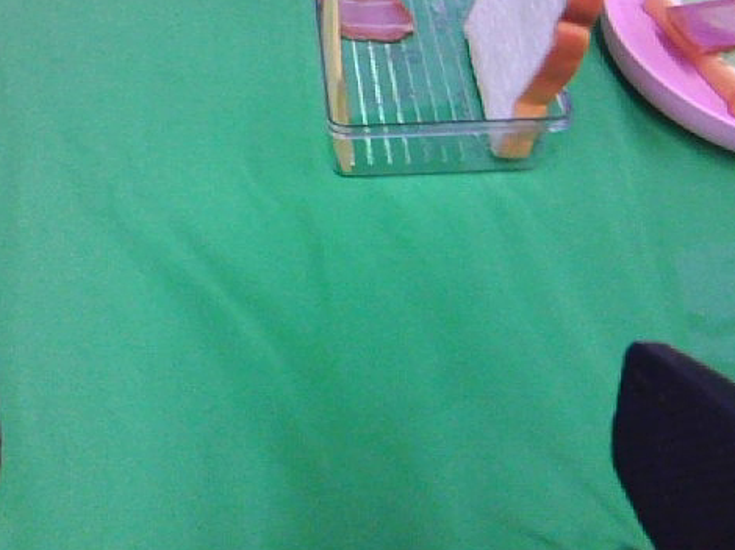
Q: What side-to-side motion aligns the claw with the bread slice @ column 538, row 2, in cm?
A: 12.6 centimeters right.
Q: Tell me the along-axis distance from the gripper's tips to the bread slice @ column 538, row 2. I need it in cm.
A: 30.9 centimeters.
